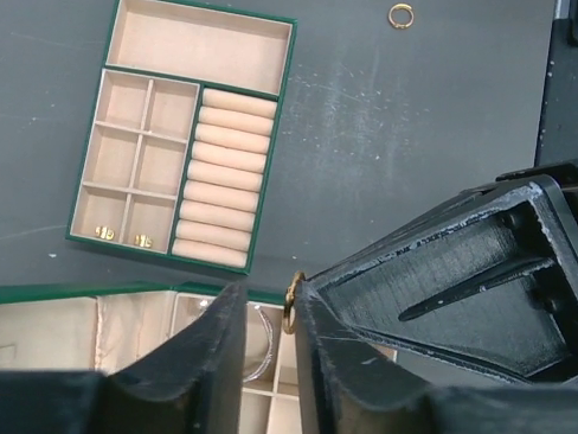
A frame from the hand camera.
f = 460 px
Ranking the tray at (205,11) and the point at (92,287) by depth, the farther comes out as the tray at (205,11).
